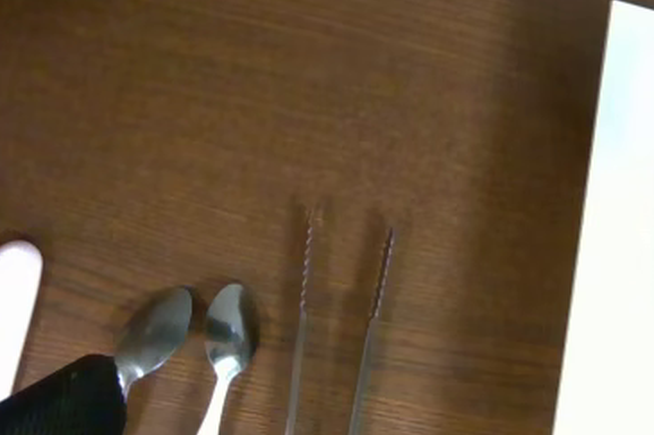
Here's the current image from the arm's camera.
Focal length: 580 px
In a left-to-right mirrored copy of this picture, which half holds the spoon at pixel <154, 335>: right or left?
right
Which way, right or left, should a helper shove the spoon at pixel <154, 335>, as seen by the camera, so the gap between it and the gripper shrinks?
right
